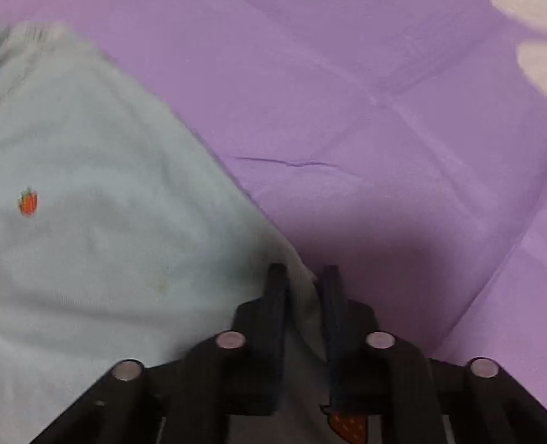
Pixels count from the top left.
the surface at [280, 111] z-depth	0.14 meters
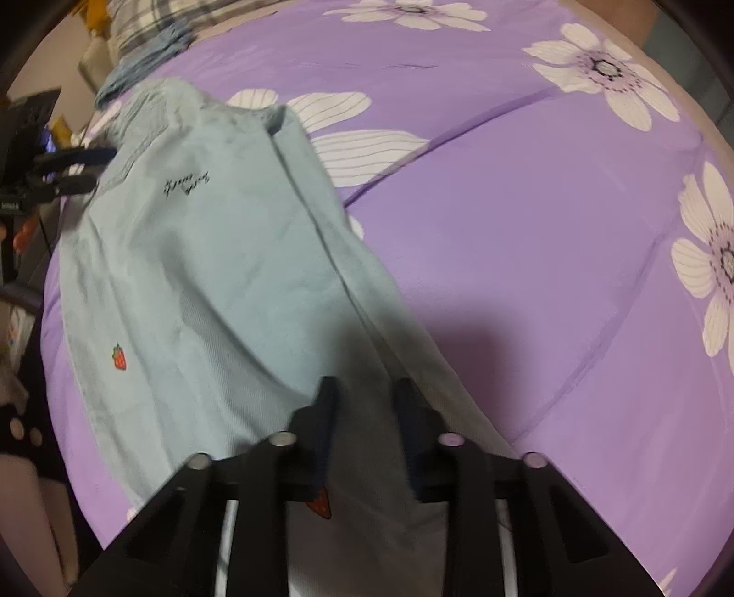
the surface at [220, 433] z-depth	0.08 meters
